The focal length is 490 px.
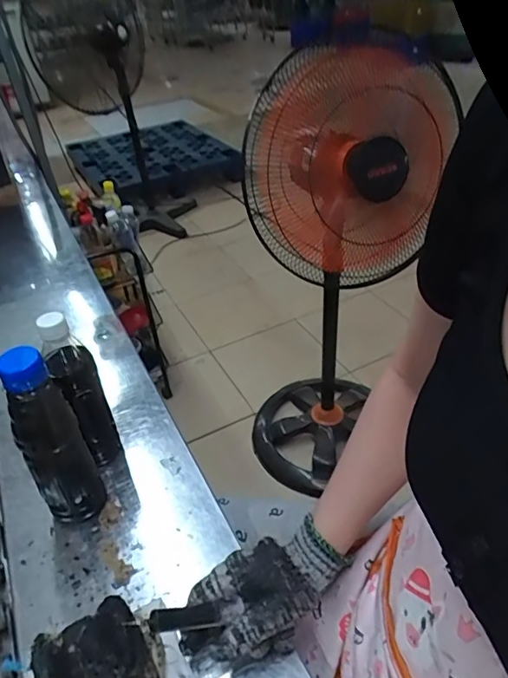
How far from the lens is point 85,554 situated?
532 millimetres

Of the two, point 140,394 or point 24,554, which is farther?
point 140,394

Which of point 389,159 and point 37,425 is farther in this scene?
point 389,159

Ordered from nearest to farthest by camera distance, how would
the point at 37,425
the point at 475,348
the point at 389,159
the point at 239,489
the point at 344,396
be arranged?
the point at 475,348 < the point at 37,425 < the point at 389,159 < the point at 239,489 < the point at 344,396

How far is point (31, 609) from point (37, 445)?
0.163m

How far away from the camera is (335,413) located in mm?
1487

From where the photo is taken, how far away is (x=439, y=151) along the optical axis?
0.953 metres

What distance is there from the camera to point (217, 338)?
77.07 inches

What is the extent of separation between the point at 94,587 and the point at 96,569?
0.064ft

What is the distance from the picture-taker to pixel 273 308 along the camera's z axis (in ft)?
6.970

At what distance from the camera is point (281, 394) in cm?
163.2

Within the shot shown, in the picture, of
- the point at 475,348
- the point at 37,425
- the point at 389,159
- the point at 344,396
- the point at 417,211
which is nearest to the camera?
the point at 475,348

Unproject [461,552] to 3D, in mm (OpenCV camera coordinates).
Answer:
(101, 104, 241)

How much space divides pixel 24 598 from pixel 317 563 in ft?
0.984

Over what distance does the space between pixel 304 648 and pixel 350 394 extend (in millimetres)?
1145

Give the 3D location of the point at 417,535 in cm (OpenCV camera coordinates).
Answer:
(12.8, 15.4, 38.7)

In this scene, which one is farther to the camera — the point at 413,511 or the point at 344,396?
the point at 344,396

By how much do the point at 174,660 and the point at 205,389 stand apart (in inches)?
54.26

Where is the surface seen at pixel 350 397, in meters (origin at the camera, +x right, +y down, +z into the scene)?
(0.310, 0.188, 1.580)

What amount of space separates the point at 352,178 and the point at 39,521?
725 millimetres

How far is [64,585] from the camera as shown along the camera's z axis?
0.505m

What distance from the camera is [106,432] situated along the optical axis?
0.607m

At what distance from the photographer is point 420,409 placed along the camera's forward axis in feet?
1.005
